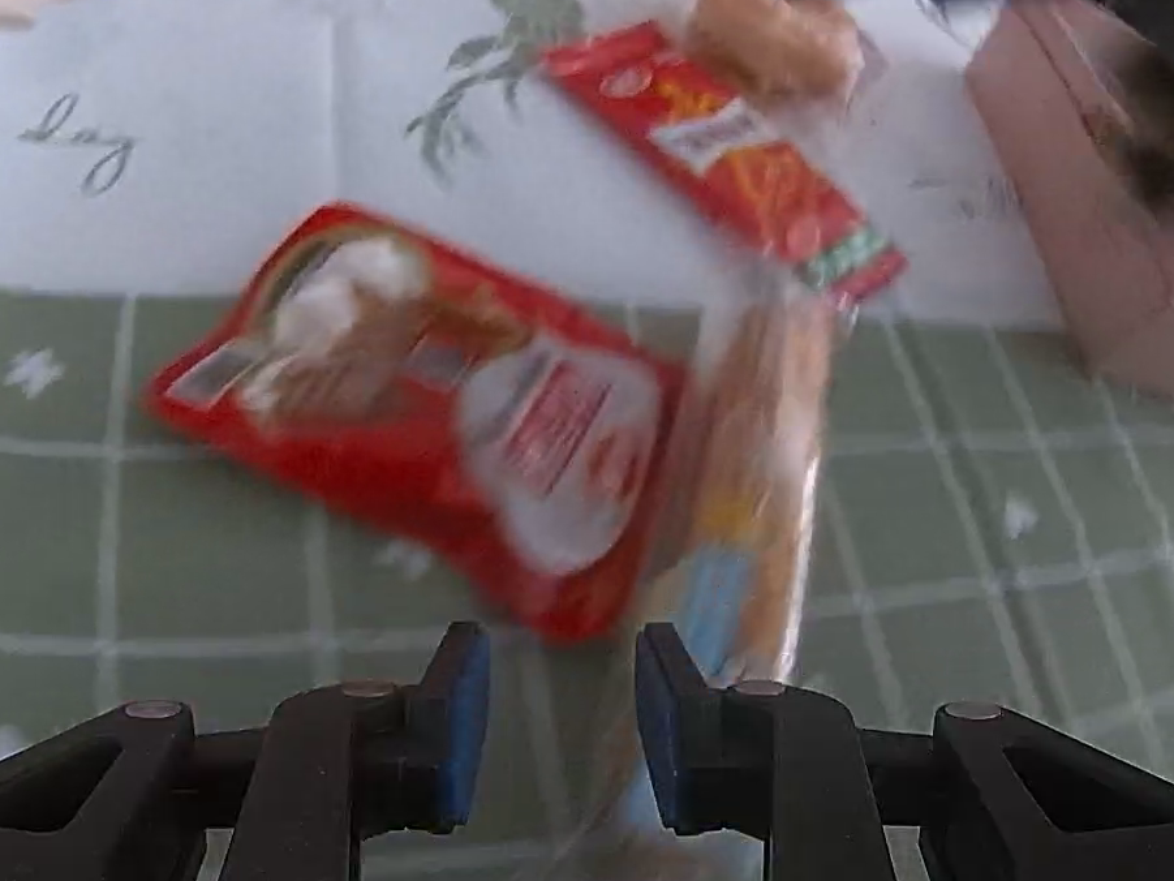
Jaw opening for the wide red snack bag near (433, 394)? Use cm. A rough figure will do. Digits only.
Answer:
12
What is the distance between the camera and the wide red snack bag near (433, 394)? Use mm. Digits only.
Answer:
223
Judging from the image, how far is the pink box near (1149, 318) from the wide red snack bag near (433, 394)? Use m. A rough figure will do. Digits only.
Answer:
0.26
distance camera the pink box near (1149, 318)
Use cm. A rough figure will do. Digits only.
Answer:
30
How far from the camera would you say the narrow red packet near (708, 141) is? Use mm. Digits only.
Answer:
326
